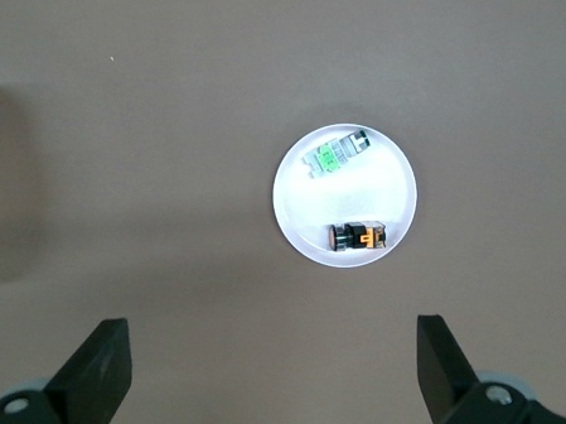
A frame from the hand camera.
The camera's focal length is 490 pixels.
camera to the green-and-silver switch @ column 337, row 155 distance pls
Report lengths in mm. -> 612
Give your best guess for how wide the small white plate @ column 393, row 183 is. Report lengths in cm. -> 18.5
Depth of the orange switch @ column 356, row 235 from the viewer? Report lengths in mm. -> 610
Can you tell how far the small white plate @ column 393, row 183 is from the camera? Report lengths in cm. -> 64.1
